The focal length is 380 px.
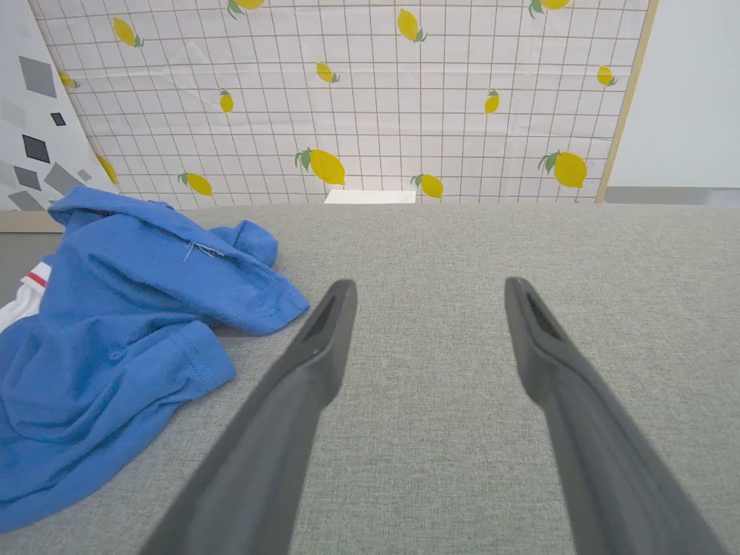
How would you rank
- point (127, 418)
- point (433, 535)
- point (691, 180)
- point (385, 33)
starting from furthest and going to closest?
point (691, 180) → point (385, 33) → point (127, 418) → point (433, 535)

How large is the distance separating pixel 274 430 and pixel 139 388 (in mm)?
180

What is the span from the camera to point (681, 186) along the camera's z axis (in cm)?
98.6

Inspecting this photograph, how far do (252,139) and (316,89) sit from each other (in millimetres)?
200

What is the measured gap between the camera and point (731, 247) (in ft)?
0.984

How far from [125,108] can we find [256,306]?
0.886 m

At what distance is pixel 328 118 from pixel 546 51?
479 mm

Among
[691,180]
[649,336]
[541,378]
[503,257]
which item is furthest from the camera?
[691,180]

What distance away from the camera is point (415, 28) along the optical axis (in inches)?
27.92

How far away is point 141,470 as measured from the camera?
0.677ft

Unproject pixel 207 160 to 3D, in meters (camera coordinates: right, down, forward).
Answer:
(-0.393, -0.287, 0.949)

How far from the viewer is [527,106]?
76.2 centimetres

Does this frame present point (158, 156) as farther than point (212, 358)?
Yes

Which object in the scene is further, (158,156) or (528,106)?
(158,156)

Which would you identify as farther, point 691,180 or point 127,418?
point 691,180

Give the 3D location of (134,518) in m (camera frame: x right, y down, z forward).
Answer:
(-0.111, 0.114, 0.189)

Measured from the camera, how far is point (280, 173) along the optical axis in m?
0.946

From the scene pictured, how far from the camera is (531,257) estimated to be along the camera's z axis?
1.013 ft

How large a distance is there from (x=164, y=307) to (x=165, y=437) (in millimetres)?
79

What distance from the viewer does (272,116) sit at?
33.74 inches

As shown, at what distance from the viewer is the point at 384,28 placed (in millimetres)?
716

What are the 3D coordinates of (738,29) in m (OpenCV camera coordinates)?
(0.877, -0.595, 0.735)

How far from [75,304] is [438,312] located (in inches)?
8.81
